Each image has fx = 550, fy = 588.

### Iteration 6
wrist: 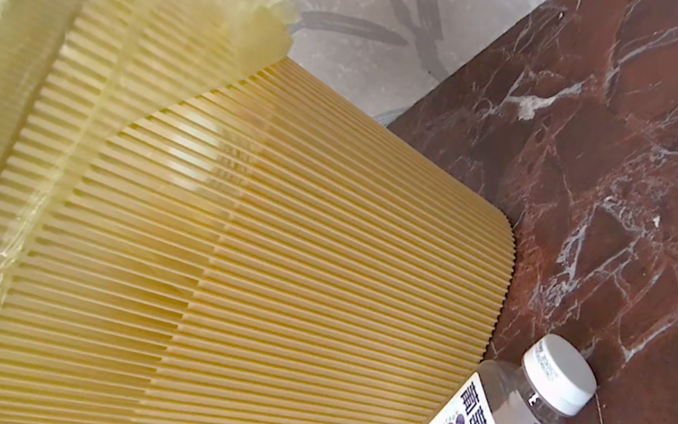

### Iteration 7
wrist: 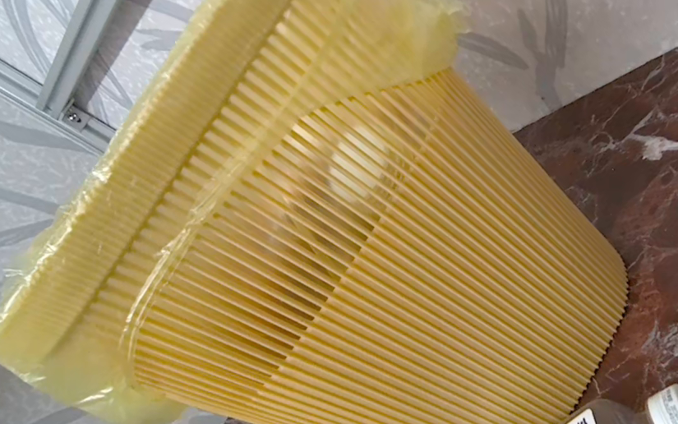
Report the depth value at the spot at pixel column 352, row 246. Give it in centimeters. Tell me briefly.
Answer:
26.7cm or so.
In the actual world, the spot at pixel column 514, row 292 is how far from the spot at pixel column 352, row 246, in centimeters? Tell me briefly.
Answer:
Looks like 10.7cm.
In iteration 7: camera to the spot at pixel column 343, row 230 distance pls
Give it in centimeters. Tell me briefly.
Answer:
Looks like 26.2cm.
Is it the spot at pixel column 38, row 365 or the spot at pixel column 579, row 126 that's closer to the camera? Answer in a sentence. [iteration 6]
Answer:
The spot at pixel column 38, row 365 is closer to the camera.
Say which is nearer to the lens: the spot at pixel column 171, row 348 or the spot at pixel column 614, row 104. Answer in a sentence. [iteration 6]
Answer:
The spot at pixel column 171, row 348 is in front.
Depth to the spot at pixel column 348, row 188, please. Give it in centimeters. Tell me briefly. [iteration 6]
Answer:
Somewhere near 31.5cm.
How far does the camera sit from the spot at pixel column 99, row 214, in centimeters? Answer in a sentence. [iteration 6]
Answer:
I'd say 25.8cm.
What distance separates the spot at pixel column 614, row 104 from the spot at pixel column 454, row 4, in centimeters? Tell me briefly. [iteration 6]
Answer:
Looks like 22.2cm.
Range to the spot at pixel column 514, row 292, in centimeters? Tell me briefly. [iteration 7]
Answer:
Maybe 30.9cm.
